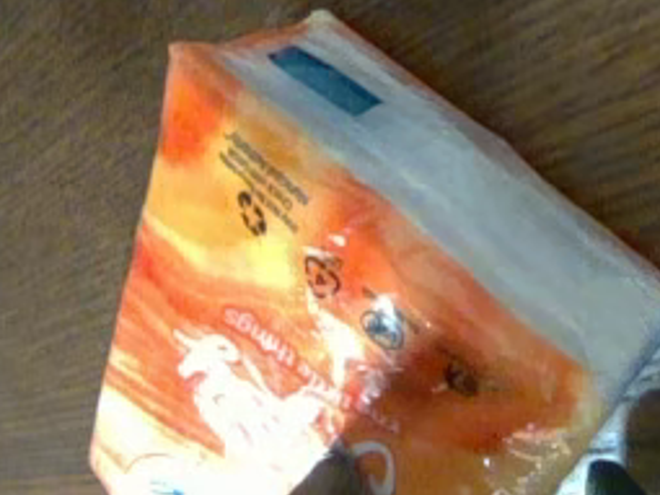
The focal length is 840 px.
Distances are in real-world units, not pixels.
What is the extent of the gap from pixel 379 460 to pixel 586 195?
1.38 inches

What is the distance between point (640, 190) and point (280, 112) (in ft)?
0.12

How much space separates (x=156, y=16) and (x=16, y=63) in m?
0.04

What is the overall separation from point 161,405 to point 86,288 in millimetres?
61

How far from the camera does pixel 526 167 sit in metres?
0.09

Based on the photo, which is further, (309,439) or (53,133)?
(53,133)

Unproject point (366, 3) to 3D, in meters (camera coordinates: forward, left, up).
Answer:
(0.094, -0.004, 0.028)

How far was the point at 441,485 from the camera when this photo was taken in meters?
0.09

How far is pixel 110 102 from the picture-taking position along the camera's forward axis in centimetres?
13.8

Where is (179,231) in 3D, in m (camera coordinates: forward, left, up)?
(0.100, 0.017, 0.002)

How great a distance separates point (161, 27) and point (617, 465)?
84 millimetres

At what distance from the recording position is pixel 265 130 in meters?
0.09

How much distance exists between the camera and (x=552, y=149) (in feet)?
0.28

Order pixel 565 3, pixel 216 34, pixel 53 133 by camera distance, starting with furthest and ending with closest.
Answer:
pixel 53 133 → pixel 216 34 → pixel 565 3

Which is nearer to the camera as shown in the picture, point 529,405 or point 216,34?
point 529,405

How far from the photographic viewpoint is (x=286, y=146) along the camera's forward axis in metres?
0.09

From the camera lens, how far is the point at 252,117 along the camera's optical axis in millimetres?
87

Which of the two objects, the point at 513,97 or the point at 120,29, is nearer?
the point at 513,97

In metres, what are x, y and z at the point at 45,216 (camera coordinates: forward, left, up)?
(0.169, 0.053, 0.006)

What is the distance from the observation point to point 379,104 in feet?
0.29

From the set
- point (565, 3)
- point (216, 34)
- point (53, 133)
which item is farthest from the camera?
point (53, 133)

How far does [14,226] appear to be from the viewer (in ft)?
0.59

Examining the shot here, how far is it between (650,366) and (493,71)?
36mm
